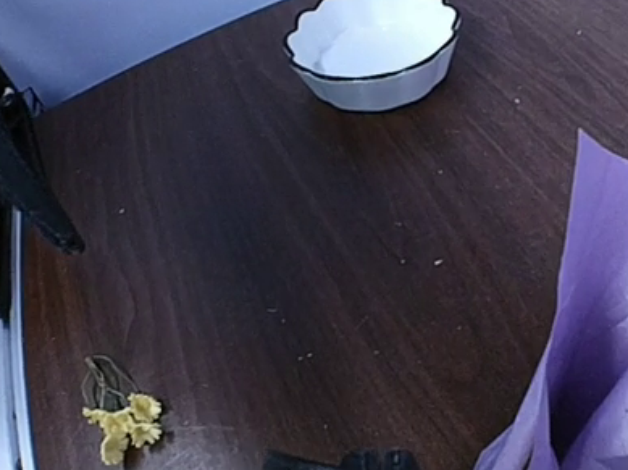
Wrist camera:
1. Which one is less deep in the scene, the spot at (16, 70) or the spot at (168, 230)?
the spot at (168, 230)
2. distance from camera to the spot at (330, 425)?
28.2 centimetres
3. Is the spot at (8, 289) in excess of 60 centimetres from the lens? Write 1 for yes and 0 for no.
0
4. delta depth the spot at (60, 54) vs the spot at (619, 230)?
38.4 centimetres
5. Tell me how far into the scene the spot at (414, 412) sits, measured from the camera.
27.5 centimetres
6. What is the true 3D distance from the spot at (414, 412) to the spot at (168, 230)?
21.8 centimetres
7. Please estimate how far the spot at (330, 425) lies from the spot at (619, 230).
17.9 centimetres
